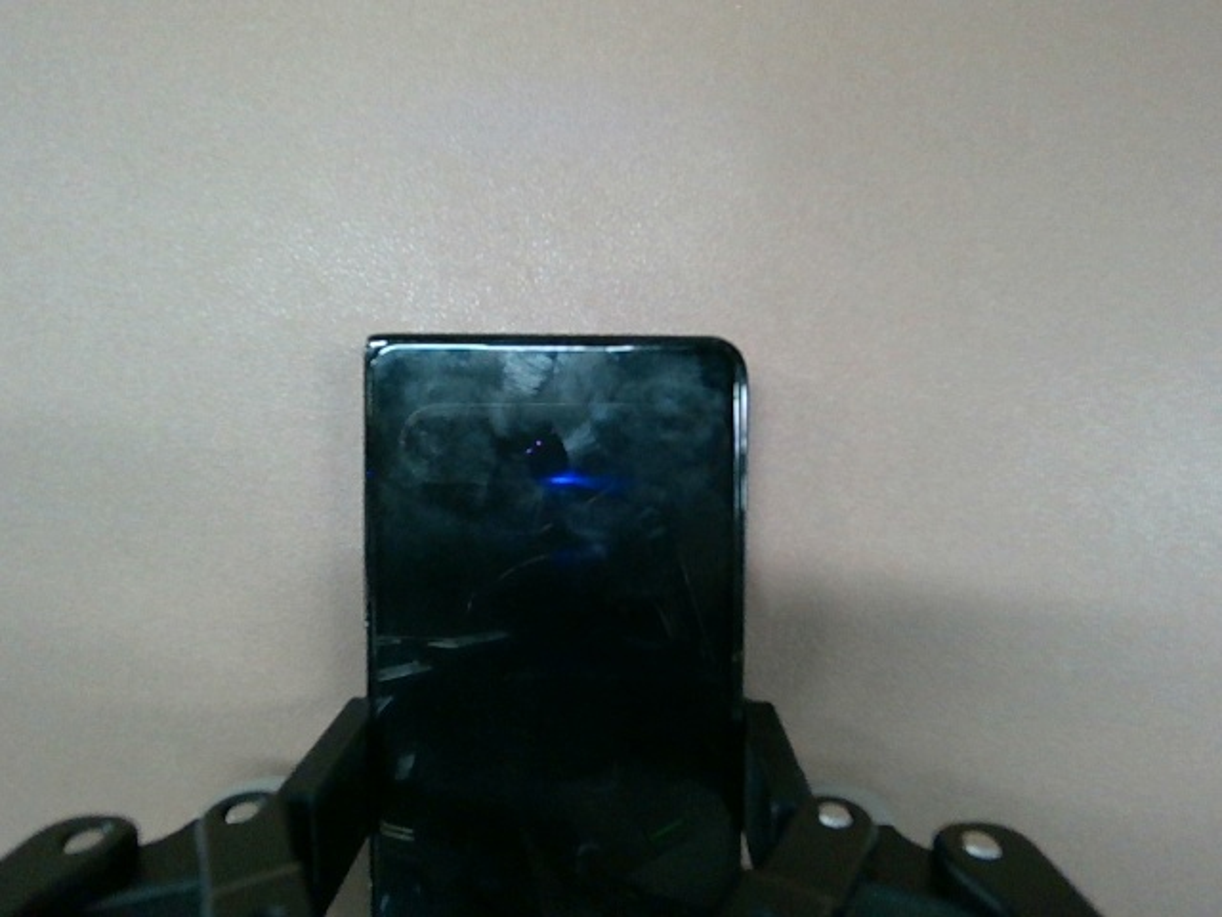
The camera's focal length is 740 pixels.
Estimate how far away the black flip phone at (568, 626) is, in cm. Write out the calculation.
True span ≈ 6.9 cm
Edge pixels: (369, 626), (741, 626)
Apparent span = 741 - 369 = 372 px
Depth = focal length * true span / apparent span = 740 * 6.9 / 372 = 13.7 cm
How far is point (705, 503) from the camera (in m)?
0.137
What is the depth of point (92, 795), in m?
0.151
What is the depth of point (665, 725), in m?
0.138
